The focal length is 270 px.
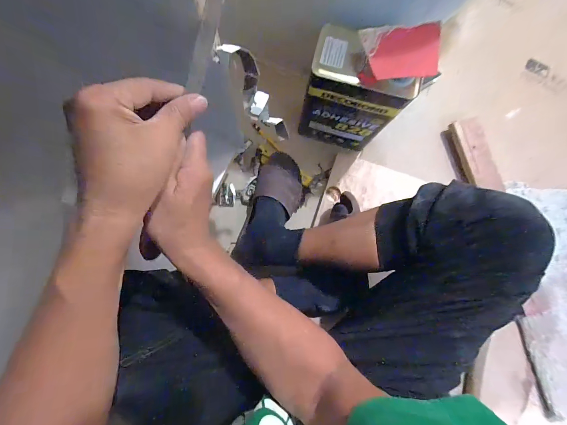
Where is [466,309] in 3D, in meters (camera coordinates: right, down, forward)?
(0.231, 0.123, 0.339)

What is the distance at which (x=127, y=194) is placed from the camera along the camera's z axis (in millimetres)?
202

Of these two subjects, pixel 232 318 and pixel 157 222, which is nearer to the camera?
pixel 157 222

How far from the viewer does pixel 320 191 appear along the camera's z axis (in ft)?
1.989

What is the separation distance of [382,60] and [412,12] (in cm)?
21.5

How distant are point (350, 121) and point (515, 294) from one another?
13.78 inches

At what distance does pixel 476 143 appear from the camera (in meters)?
0.597

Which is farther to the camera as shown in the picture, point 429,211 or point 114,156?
point 429,211

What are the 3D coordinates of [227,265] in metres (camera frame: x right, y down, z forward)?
(-0.057, 0.054, 0.272)

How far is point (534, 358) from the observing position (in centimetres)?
58.3

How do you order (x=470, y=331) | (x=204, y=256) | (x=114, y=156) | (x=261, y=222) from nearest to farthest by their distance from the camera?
(x=114, y=156)
(x=204, y=256)
(x=470, y=331)
(x=261, y=222)

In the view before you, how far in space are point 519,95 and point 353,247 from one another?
657 millimetres

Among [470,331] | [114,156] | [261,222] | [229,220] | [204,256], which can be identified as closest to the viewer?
[114,156]

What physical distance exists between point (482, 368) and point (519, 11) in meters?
0.831

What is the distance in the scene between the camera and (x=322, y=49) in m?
0.393

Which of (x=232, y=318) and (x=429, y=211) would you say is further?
(x=429, y=211)

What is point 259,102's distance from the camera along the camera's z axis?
0.312 meters

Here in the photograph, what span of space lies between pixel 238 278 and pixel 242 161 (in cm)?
38.3

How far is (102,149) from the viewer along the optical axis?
0.607 ft

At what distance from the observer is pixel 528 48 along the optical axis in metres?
0.651

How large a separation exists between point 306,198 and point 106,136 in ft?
1.510

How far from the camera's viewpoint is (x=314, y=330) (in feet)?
0.947

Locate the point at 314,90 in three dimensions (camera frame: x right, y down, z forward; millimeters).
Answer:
(50, -199, 437)
